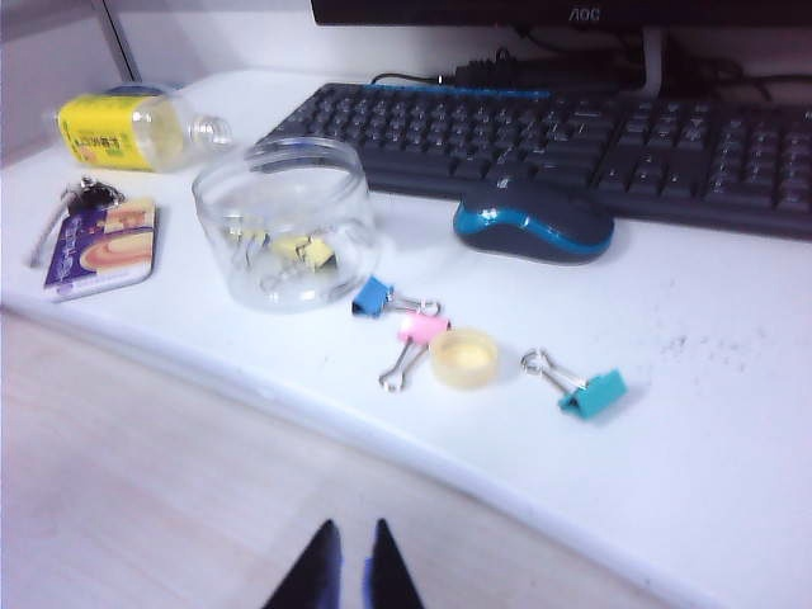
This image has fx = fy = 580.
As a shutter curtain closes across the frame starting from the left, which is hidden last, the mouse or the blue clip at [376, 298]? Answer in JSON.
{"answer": "the mouse"}
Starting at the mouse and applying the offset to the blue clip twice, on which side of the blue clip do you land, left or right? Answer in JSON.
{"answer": "left"}
